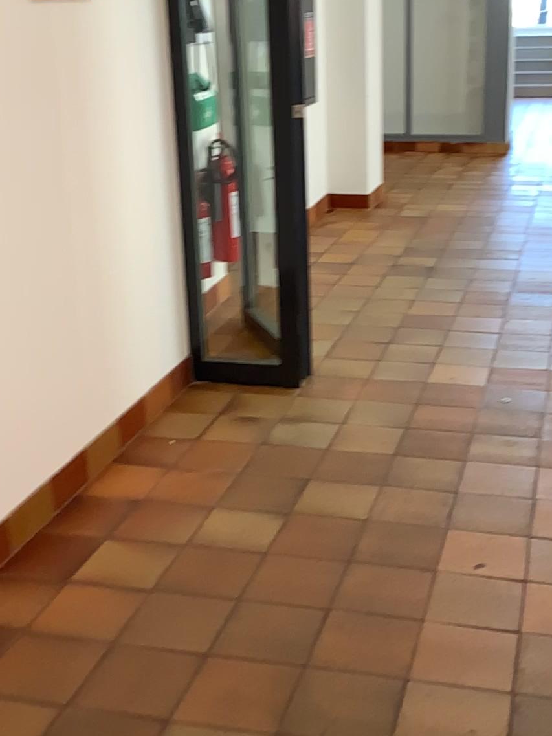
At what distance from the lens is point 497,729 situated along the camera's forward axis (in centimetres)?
232

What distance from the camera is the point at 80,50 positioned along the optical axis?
3.43 m

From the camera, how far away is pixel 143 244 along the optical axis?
4087 millimetres

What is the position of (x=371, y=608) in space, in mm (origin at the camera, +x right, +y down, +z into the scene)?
(259, 645, 2808)

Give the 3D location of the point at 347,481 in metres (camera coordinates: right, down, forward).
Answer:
(0.25, 0.39, 3.55)

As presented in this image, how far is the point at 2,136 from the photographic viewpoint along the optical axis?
9.87 ft

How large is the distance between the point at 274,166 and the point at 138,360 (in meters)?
0.94

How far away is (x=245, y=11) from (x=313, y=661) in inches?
125

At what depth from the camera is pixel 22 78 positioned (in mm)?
3080

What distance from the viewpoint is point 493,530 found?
125 inches

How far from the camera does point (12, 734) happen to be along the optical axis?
2.41 m

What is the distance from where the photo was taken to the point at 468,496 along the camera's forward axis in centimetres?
340

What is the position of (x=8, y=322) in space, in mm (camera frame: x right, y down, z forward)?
(-796, -140, 3127)

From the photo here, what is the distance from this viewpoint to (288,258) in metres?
4.25

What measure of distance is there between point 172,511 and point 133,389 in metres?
0.85
